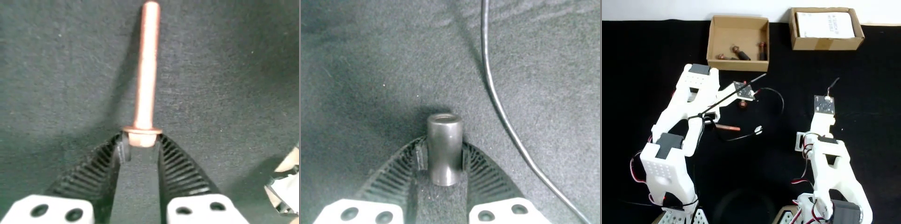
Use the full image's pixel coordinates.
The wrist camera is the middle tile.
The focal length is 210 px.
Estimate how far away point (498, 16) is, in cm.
11.9
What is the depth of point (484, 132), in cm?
12.6
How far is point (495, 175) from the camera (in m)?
0.094
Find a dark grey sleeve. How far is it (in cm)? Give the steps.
Pixel: (444, 140)
Opposite edges: (442, 185), (445, 113)
Size in the image = sqrt((445 - 442)**2 + (185 - 113)**2) = 72 px
True size ~ 3.9 cm
Depth = focal length * true size / size in the image = 210 * 3.9 / 72 = 11.4 cm
